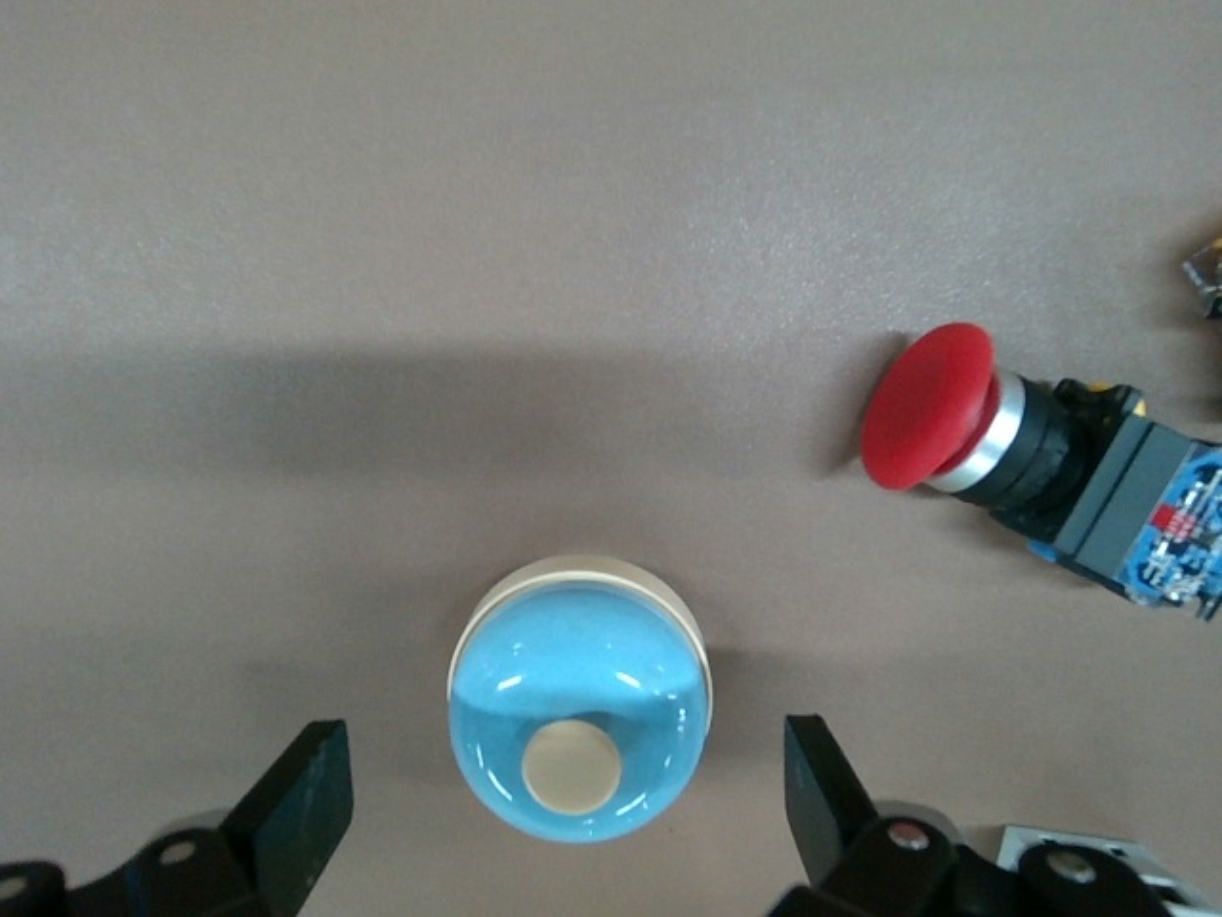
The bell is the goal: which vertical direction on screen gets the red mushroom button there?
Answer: Down.
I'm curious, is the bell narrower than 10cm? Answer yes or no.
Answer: Yes.
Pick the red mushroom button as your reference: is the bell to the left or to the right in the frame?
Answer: Left.
